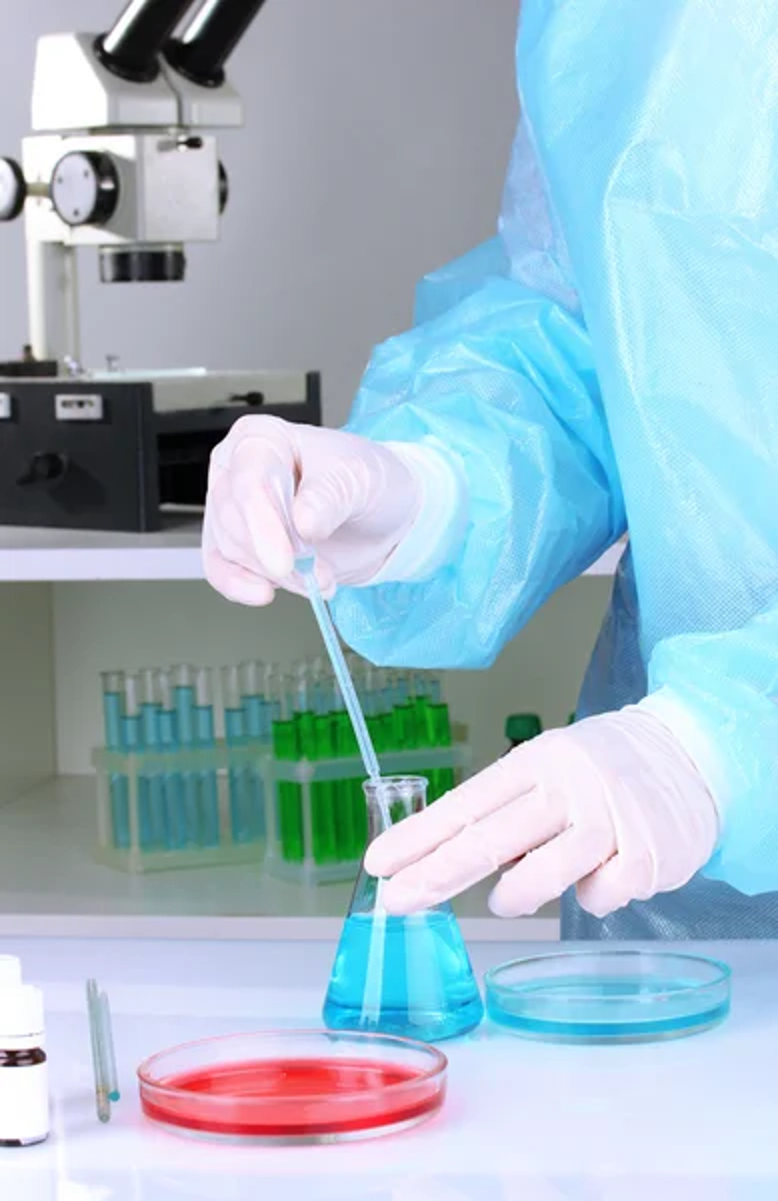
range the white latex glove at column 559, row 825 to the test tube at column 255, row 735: 995 mm
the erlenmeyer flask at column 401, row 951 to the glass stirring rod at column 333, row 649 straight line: 122 mm
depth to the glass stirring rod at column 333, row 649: 1086 mm
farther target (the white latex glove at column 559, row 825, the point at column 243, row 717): The point at column 243, row 717
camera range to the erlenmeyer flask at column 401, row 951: 1038 mm
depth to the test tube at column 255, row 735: 2006 mm
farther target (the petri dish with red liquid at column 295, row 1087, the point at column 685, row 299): The point at column 685, row 299
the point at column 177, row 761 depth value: 1982 mm
